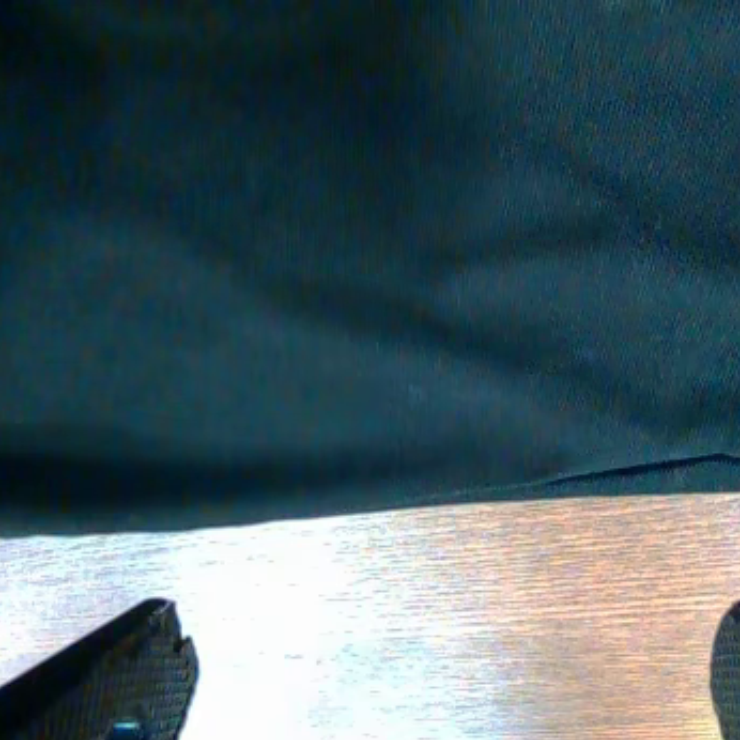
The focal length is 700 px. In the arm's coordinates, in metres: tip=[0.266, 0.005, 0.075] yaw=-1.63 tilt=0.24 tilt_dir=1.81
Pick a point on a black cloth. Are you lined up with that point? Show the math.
Black cloth: pixel (238, 264)
Spot straight below the gripper: (531, 366)
Offset right in the picture ≈ -0.074 m
Offset up in the picture ≈ 0.019 m
Picture right, in the arm's axes = (cos(yaw), sin(yaw)) = (cos(-1.63), sin(-1.63)) = (-0.059, -0.998)
Picture up, in the arm's axes = (-sin(yaw), cos(yaw)) = (0.998, -0.059)
Move = offset right × picture right + offset up × picture up = -0.074 × (-0.059, -0.998) + 0.019 × (0.998, -0.059) = (0.023, 0.073) m
Goal = tip + move = (0.266, 0.005) + (0.023, 0.073) = (0.289, 0.078) m
Distance to move = √(0.023² + 0.073²) = 0.077 m
Lined up (within 0.02 m)? 0.077 ≥ 0.02, so no
